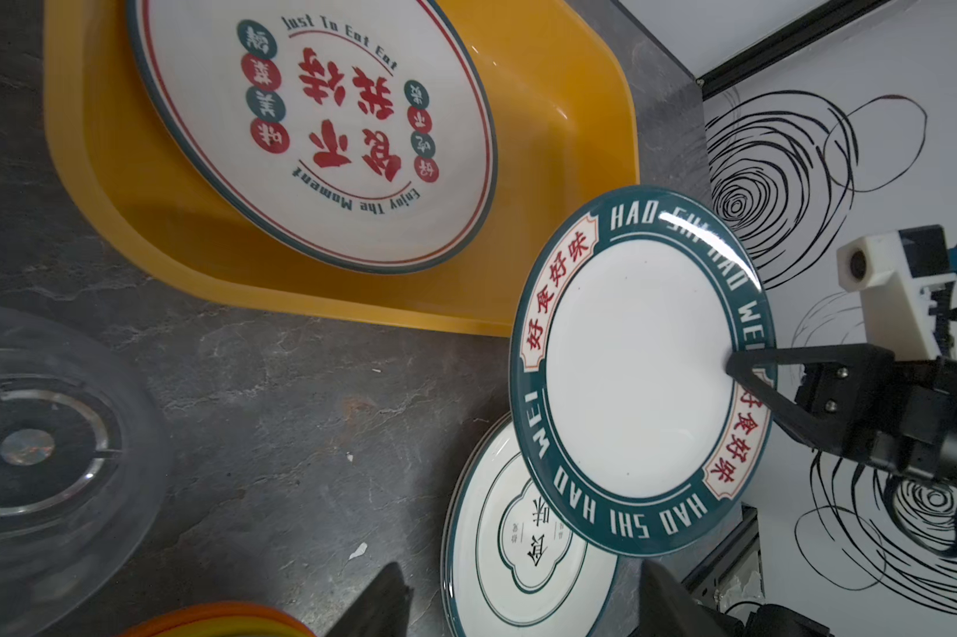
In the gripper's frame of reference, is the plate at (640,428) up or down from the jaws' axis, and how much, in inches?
Down: 2.2 inches.

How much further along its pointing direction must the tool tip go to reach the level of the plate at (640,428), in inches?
Approx. 5.2 inches.

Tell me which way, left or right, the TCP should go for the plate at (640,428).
Right.

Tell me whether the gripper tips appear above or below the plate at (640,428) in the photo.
Below.

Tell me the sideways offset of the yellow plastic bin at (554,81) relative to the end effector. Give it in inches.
Right: 1.3 inches.

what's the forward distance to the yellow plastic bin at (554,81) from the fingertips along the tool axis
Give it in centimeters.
Approx. 36.8 centimeters.

